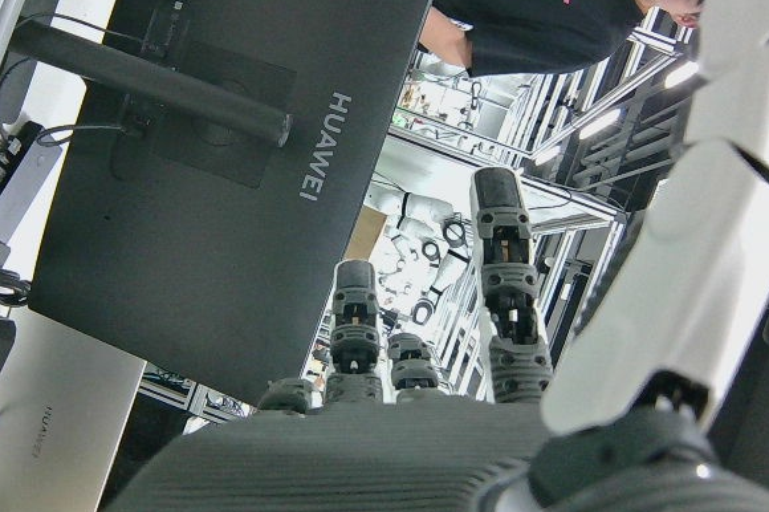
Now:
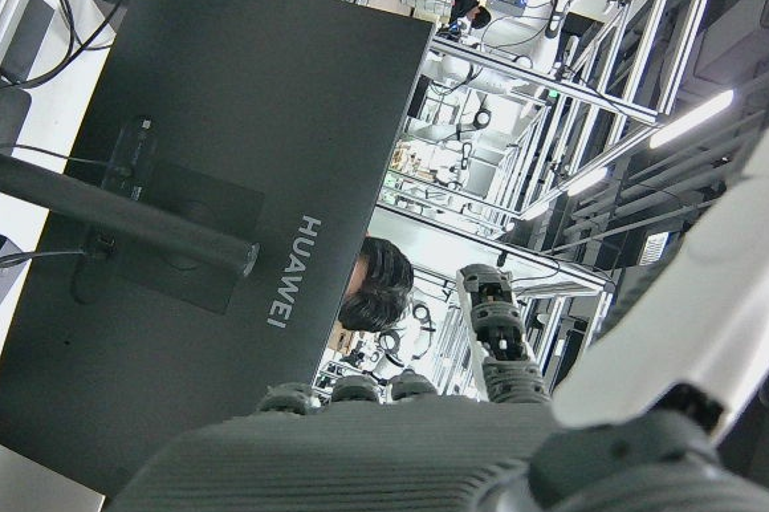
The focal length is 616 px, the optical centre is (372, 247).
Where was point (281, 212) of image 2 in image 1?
[312, 90]
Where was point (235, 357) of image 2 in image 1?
[268, 229]
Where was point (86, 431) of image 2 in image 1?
[127, 301]
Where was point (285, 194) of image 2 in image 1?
[316, 72]
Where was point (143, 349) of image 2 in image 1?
[180, 223]
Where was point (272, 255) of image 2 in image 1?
[304, 131]
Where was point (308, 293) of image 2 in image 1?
[339, 167]
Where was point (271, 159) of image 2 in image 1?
[301, 38]
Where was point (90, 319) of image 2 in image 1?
[129, 195]
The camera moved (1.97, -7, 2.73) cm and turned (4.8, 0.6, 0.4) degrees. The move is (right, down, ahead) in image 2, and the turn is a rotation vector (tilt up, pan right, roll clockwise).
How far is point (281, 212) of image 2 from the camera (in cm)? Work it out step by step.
Same point in image 1: (312, 90)
Lens distortion: small
Corrected for the turn = (312, 90) rotated by (-4.8, -0.6, -0.4) degrees = (306, 144)
Disparity in y = 144 − 212 = -68 px
Pixels from centre = 144 − 247 = -103 px
Depth = (focal length × move down − pixels from centre × move ahead) / disparity = (616 × (-7) − (-103) × 2.73) / (-68) = (-4312 − (-281.19)) / (-68) = -4030.81 / (-68) = 59.3 cm
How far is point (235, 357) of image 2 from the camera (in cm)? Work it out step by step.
Same point in image 1: (268, 229)
Lens distortion: small
Corrected for the turn = (268, 229) rotated by (-4.8, -0.6, -0.4) degrees = (261, 281)
Disparity in y = 281 − 357 = -76 px
Pixels from centre = 281 − 247 = 34 px
Depth = (focal length × move down − pixels from centre × move ahead) / disparity = (616 × (-7) − 34 × 2.73) / (-76) = (-4312 − 92.82) / (-76) = -4404.82 / (-76) = 58.0 cm
